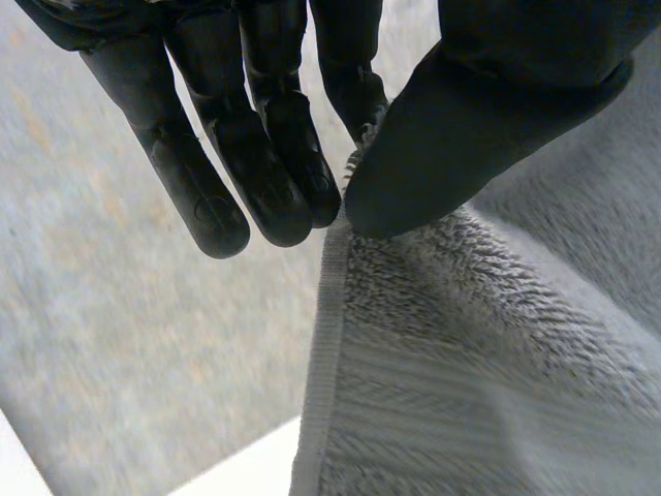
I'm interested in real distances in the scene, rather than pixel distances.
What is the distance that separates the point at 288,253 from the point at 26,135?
16.81 inches

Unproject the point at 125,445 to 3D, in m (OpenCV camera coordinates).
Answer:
(-0.321, 0.303, 0.626)

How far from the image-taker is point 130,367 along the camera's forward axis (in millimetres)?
629

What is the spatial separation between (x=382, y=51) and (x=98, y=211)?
1.807 feet

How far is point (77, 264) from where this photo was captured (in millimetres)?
612

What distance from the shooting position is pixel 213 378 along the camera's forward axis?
2.155 feet

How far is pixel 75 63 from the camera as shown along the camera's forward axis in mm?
605

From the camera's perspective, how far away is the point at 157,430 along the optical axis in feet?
2.091

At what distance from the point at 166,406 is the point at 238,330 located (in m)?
0.162

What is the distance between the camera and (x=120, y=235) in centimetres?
62.6

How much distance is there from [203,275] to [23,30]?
0.441m

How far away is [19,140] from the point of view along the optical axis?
1.939 ft

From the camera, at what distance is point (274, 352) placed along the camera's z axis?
680 mm

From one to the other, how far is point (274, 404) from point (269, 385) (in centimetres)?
3.3

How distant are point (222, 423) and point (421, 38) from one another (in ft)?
2.502

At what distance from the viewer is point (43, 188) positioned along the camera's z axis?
600 millimetres

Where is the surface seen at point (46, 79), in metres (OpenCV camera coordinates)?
(-0.423, -0.257, 0.597)

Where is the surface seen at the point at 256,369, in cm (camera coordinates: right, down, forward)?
(-12.4, 19.6, 67.3)
